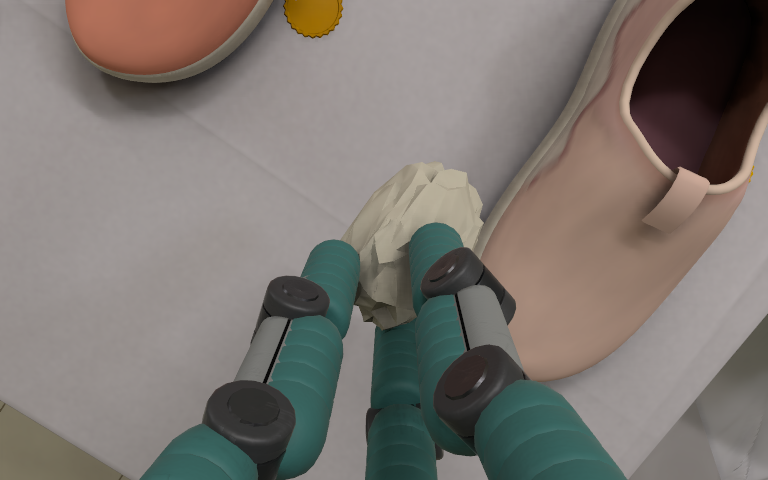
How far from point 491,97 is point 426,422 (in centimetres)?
23.3

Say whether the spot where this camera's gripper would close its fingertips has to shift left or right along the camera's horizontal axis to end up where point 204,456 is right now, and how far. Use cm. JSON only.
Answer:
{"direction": "left", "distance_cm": 2.8}

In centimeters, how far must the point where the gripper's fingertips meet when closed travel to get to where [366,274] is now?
1.0

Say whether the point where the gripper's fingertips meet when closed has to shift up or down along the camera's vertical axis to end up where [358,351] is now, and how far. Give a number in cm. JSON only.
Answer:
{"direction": "down", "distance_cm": 4.5}

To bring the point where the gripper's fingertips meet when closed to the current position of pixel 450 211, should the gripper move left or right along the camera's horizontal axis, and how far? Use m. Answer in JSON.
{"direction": "right", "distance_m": 0.019}

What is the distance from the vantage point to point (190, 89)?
0.300 meters

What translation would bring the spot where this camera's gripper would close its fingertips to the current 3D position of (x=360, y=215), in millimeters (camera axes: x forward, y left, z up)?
(20, 9, 25)

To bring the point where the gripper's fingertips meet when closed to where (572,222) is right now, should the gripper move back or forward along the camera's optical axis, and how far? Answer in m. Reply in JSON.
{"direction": "forward", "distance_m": 0.086}

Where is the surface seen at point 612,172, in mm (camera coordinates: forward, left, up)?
(237, -93, 27)

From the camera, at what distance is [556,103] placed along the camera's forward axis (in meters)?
0.303

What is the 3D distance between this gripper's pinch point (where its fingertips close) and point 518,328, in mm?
129

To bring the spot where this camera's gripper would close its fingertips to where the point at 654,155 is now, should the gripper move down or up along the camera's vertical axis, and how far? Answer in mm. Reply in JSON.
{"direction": "up", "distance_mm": 50}

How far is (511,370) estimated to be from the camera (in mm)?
89

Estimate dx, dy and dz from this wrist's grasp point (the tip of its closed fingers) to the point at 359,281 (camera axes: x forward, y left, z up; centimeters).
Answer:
(0.4, 0.9, 0.5)

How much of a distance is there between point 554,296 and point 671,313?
0.323 ft

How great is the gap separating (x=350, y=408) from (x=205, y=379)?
0.270ft

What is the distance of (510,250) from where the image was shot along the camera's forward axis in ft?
0.897

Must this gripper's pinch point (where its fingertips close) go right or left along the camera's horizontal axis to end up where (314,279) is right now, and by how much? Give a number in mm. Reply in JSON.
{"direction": "left", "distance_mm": 19}

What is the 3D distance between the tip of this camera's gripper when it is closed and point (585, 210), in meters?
0.120

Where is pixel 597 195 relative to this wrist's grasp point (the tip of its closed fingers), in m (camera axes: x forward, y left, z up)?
(0.076, -0.087, 0.035)
